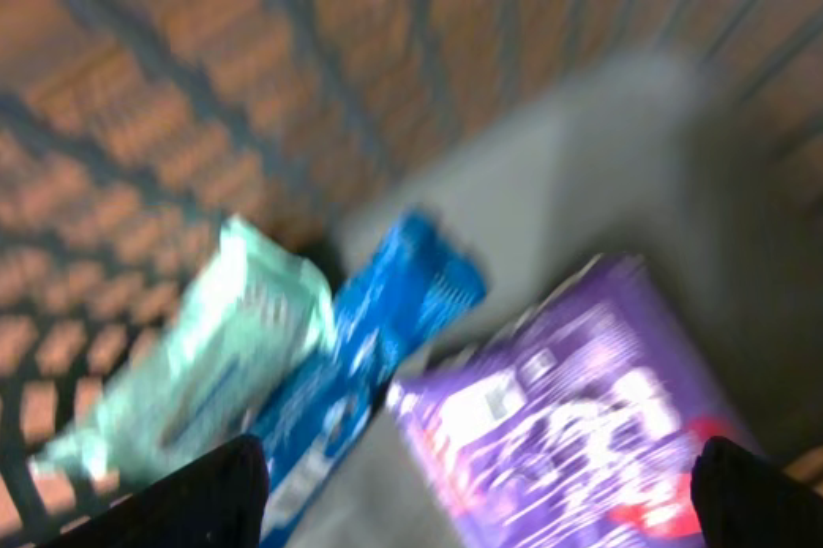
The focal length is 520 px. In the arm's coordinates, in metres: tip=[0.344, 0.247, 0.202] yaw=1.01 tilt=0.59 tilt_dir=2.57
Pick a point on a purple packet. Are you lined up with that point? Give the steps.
Purple packet: pixel (559, 427)
Going straight down, the gripper lands at: (472, 404)
Offset right in the picture ≈ 0.037 m
Offset up in the picture ≈ -0.008 m
Picture right, in the arm's axes = (cos(yaw), sin(yaw)) = (cos(1.01), sin(1.01)) = (0.532, 0.847)
Picture up, in the arm's axes = (-sin(yaw), cos(yaw)) = (-0.847, 0.532)
Move = offset right * picture right + offset up * picture up = 0.037 * (0.532, 0.847) + (-0.008) * (-0.847, 0.532) = (0.026, 0.027) m
New position = tip + move = (0.344, 0.247) + (0.026, 0.027) = (0.370, 0.274) m
Distance to move = sqrt(0.026^2 + 0.027^2) = 0.037 m
Lined up (within 0.02 m)? 0.037 >= 0.02, so no
